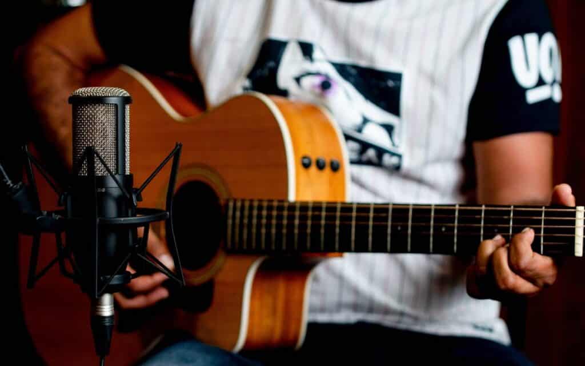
What's the depth of the point at x=32, y=80 in this frame, in cm? No need to be exact.
148
What's the depth of the point at x=335, y=190 in this frame, in cm? No need to be exact.
130
What's the depth of the acoustic guitar in this frame, in cm? No need to be exact.
125
What's the depth of the point at x=347, y=216 in this frame, in cm? No need to be exact.
119
What's the depth of the point at x=248, y=183 in this frame, in cm? No need to be exact.
128
Could you tell me how far apart the acoustic guitar at x=261, y=222 and the point at x=347, y=216 really are, in cm? No need to be exact.
12
The point at x=335, y=190 from the point at x=32, y=80, distance, in cm? No need to be exact.
50
